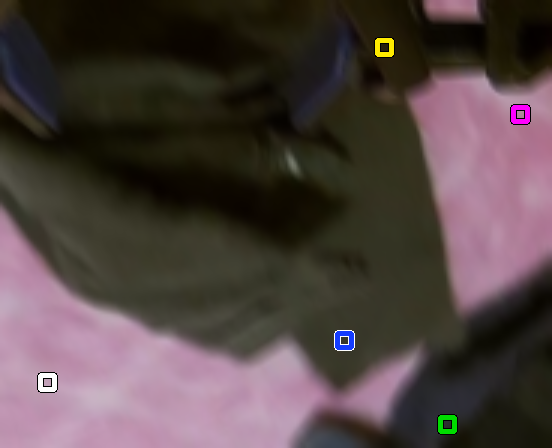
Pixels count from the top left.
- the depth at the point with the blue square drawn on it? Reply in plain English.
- Looks like 489mm.
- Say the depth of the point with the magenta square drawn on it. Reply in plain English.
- Maybe 406mm.
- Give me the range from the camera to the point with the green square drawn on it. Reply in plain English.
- That's 532mm.
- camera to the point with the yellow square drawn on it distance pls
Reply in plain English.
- Around 83mm.
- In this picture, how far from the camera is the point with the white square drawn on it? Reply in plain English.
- Around 478mm.
